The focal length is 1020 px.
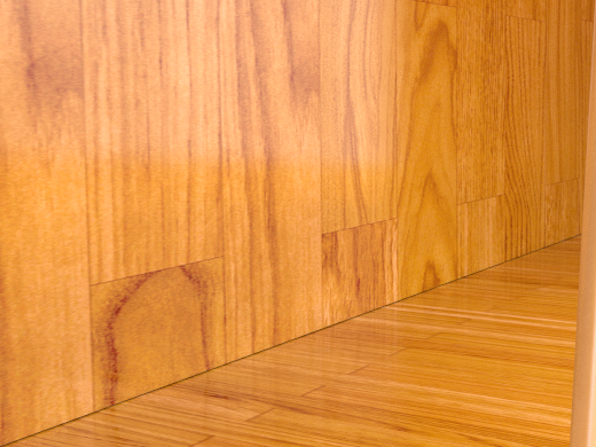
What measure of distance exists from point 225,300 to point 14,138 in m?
0.20

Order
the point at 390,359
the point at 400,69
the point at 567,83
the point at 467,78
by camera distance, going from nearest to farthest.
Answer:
the point at 390,359
the point at 400,69
the point at 467,78
the point at 567,83

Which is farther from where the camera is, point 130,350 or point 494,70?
point 494,70

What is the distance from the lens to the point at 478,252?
3.30ft

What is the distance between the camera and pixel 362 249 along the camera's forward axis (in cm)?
82

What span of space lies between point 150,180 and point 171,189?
0.06 ft

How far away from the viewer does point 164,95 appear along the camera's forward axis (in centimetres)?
61

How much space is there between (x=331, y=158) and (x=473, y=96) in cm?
26

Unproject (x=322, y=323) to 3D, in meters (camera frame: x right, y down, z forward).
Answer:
(0.02, 0.08, 0.77)

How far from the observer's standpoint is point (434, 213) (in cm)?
92

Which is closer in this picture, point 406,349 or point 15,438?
point 15,438

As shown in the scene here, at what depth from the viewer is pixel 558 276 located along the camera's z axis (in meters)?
0.97

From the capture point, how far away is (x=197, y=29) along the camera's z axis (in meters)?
0.63

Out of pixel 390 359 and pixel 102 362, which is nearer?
pixel 102 362

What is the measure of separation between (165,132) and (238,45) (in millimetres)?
92

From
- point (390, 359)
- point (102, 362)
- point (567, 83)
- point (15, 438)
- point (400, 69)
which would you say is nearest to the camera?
point (15, 438)

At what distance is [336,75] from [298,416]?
0.99 ft

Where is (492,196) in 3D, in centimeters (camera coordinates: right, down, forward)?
(20, -3, 102)

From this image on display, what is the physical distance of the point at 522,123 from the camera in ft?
3.55

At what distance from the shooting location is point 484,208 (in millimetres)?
1010

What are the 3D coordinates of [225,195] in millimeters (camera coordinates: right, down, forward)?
(-47, -18, 667)

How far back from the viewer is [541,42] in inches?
44.0

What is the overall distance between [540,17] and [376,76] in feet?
1.22
